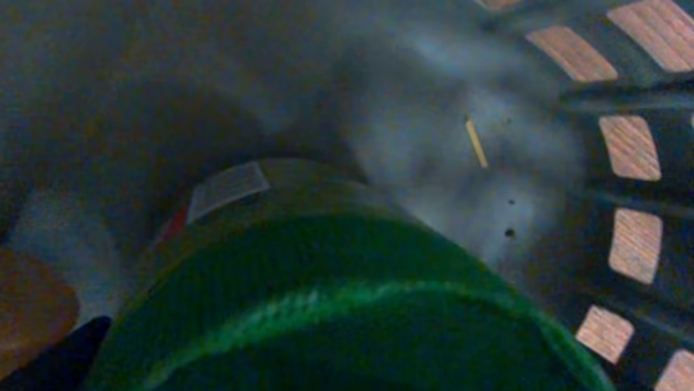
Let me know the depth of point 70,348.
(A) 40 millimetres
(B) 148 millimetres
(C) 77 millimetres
(C)
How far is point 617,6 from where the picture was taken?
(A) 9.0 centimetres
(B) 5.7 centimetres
(A)
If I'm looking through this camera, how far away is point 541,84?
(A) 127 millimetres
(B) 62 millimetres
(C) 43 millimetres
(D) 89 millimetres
(A)
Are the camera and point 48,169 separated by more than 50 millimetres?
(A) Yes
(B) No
(A)
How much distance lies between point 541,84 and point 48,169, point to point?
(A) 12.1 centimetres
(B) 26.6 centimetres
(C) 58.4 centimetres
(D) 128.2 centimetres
(A)
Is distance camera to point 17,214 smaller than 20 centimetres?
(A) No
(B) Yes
(B)
